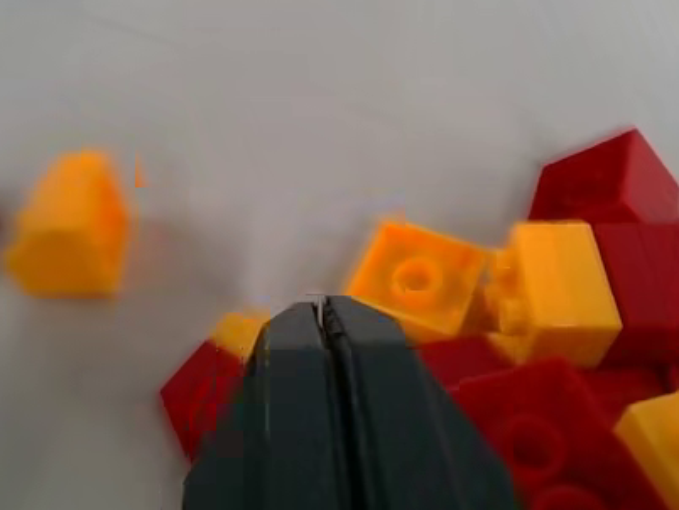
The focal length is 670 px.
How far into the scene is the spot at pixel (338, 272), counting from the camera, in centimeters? 17.8 centimeters or so.
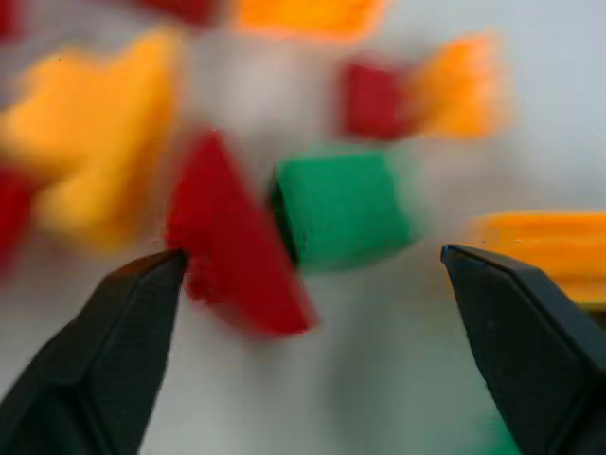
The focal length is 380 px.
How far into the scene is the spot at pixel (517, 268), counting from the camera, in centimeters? 7.6 centimeters or so.
